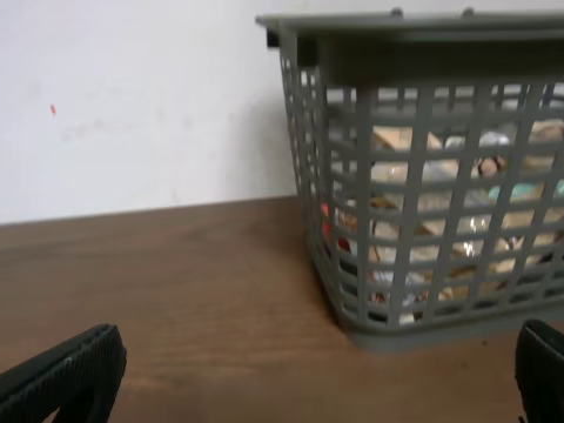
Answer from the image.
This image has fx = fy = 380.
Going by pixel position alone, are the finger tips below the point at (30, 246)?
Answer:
yes
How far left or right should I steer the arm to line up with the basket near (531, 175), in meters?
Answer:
right by 0.156 meters
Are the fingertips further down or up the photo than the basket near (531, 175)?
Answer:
down
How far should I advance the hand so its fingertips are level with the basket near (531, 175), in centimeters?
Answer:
17.2 centimeters
